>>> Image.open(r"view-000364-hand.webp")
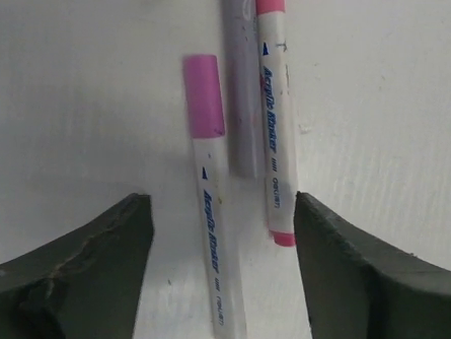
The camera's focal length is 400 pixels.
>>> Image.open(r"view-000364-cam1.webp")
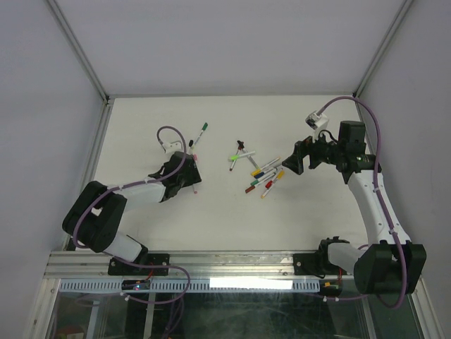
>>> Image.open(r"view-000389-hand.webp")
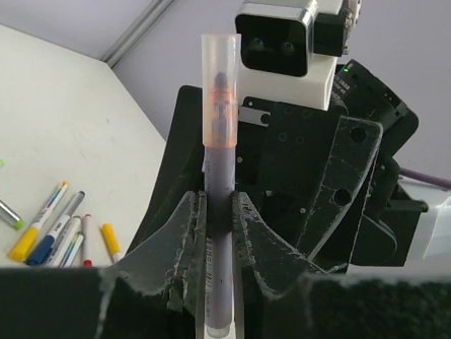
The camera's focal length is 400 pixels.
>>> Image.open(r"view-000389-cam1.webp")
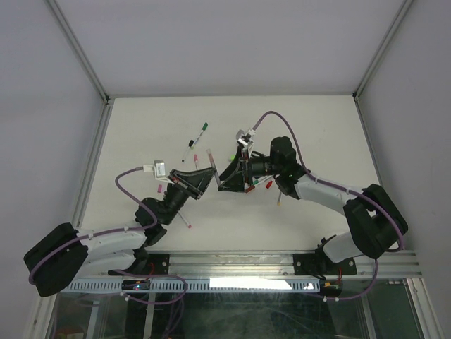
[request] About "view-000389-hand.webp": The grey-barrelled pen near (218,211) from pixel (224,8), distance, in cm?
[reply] Approximately 79.1cm.
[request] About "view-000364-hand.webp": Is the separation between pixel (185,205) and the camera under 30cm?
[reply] yep
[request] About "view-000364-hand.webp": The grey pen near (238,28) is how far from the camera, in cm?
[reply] It's roughly 14.5cm from the lens.
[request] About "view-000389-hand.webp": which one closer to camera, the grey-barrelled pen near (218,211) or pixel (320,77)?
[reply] Closer: the grey-barrelled pen near (218,211)
